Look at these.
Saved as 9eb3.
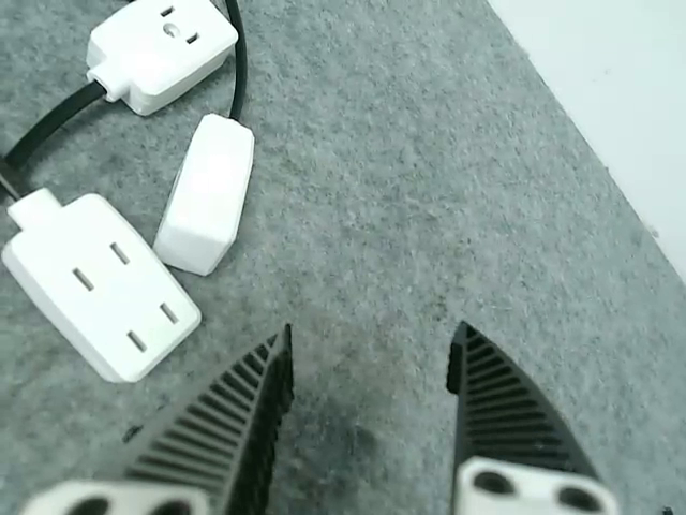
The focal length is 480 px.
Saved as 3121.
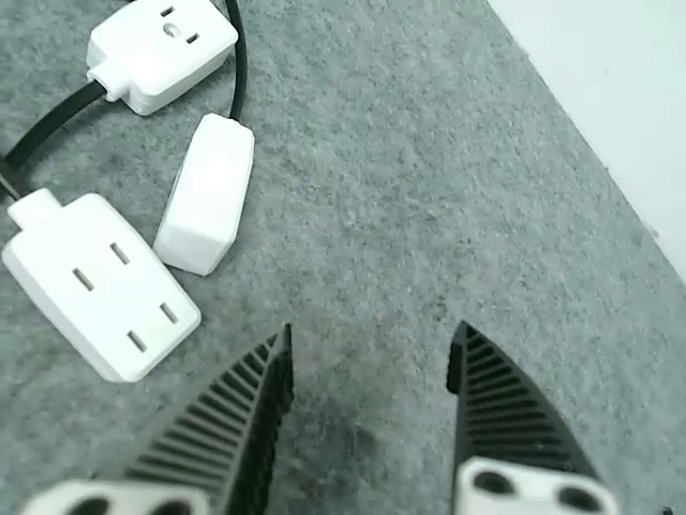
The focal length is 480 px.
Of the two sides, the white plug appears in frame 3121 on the left.
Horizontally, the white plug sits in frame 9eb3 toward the left.
